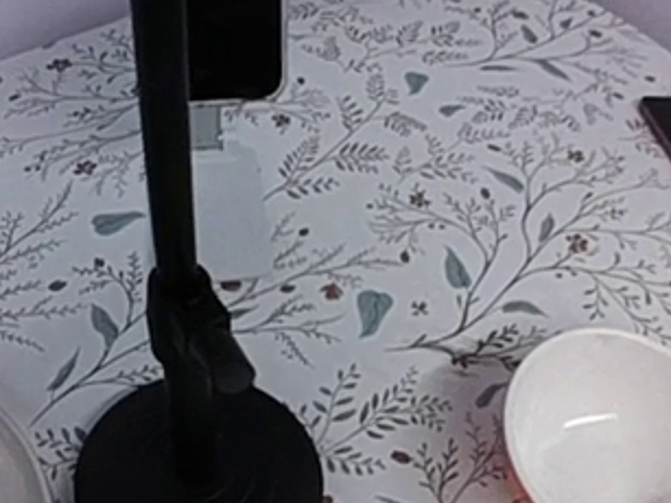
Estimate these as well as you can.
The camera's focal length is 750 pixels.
Need to know if the surface at (540, 16) is further from the camera than the surface at (221, 346). Return JSON. -> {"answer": true}
Which one is more in the foreground, the surface at (628, 241) or the surface at (237, 493)? Return JSON. -> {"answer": "surface at (237, 493)"}
Which sits in front relative to the camera, the surface at (5, 414) or the surface at (516, 73)? Return JSON. -> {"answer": "surface at (5, 414)"}
